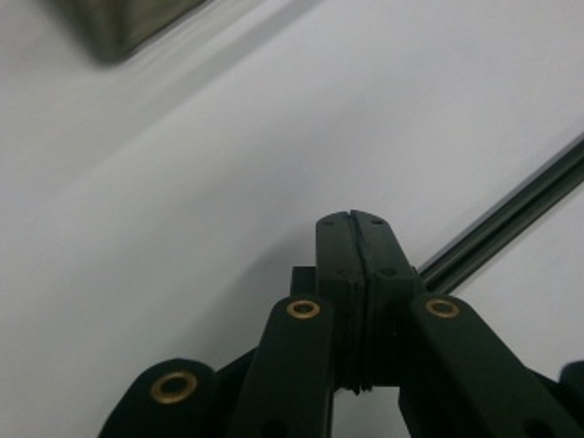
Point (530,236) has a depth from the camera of twelve centimetres.
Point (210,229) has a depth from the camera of thirteen centimetres.
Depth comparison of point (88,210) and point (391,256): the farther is point (88,210).
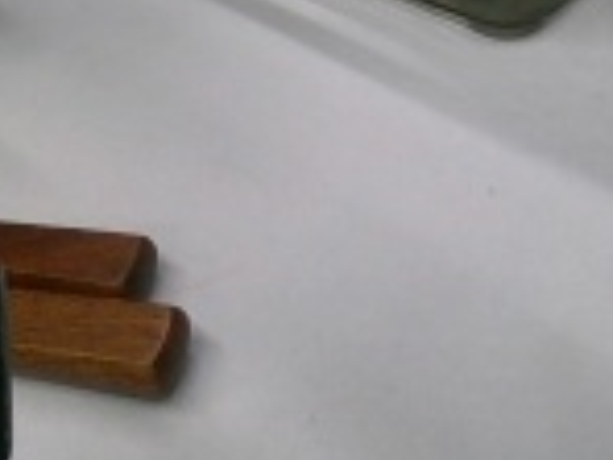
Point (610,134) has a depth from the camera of twenty centimetres.
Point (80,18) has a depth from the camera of twenty-five centimetres.
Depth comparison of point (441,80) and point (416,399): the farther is point (441,80).
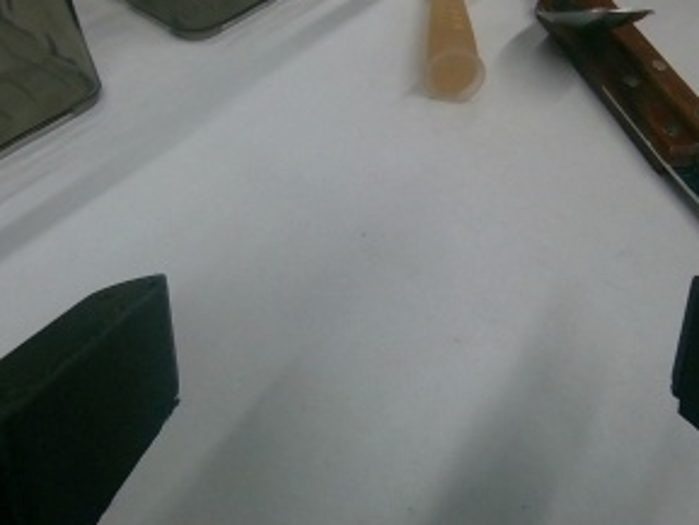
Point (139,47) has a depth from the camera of nineteen centimetres.
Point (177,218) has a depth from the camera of fifteen centimetres.
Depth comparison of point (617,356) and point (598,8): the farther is point (598,8).
